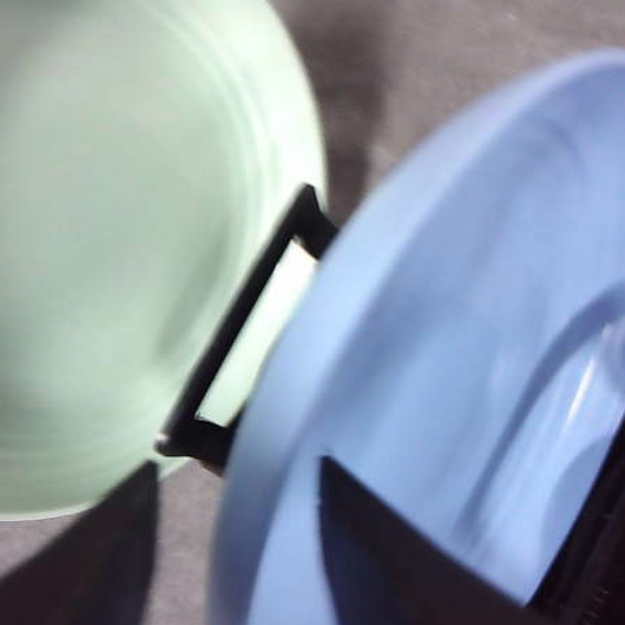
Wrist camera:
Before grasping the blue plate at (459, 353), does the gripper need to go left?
No.

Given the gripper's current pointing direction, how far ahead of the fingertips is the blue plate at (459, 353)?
60 millimeters.

